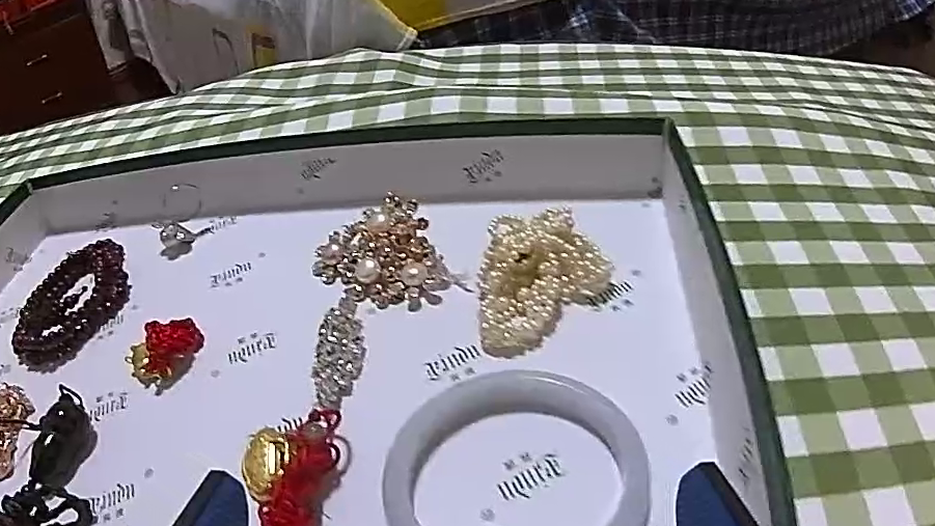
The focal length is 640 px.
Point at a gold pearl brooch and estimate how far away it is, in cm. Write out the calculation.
Pixel: (539, 269)
Edges: (491, 238), (559, 319)
Size in pixels = √((559 - 491)² + (319 - 238)²) = 106 px
Physical size ≈ 3.6 cm
Depth = focal length × physical size / size in pixels = 640 × 3.6 / 106 = 21.7 cm
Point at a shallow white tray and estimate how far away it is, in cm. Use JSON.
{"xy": [516, 489], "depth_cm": 16.2}
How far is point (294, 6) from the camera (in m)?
0.528
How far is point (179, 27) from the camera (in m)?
1.004
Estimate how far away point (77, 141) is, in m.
0.386
